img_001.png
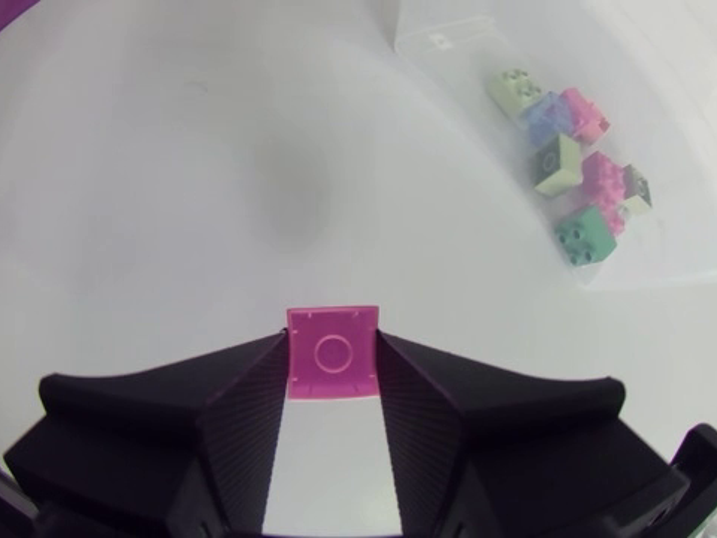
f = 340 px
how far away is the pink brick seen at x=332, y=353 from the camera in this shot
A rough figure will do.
around 4 inches
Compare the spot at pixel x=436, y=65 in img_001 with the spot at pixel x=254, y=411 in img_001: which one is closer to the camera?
the spot at pixel x=254, y=411 in img_001
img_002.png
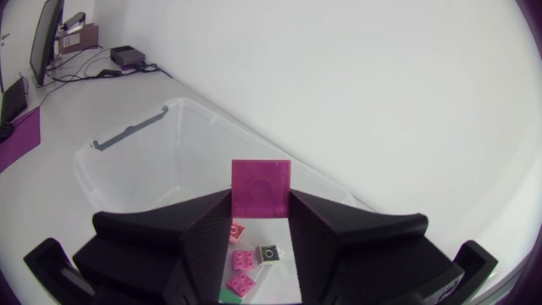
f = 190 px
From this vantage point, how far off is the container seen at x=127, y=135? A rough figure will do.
around 8 inches
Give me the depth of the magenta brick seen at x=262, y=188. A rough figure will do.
around 4 inches
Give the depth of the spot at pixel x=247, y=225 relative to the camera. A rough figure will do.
around 12 inches
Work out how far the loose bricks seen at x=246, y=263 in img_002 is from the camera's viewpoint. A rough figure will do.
around 10 inches
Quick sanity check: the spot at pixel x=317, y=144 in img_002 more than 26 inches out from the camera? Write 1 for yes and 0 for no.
0
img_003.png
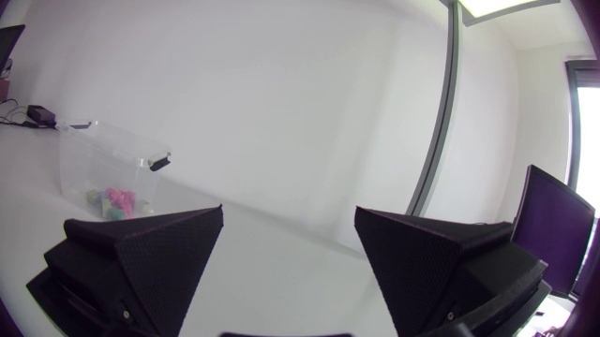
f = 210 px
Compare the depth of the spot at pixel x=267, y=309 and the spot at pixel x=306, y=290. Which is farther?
the spot at pixel x=306, y=290
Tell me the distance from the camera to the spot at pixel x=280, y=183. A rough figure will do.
around 31 inches
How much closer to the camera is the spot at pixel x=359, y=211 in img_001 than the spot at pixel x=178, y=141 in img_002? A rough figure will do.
4 inches
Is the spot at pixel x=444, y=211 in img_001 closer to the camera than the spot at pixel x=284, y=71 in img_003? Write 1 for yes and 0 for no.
1
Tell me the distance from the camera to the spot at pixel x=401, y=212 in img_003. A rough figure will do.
around 35 inches
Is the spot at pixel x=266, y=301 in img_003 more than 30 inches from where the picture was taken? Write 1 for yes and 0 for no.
0
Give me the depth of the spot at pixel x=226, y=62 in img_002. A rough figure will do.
around 22 inches
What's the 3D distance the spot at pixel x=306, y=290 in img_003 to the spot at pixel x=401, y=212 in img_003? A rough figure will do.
around 27 inches
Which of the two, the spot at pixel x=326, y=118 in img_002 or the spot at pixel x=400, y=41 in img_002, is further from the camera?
the spot at pixel x=326, y=118 in img_002
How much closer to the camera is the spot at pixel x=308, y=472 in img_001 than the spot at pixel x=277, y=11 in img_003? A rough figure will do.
22 inches
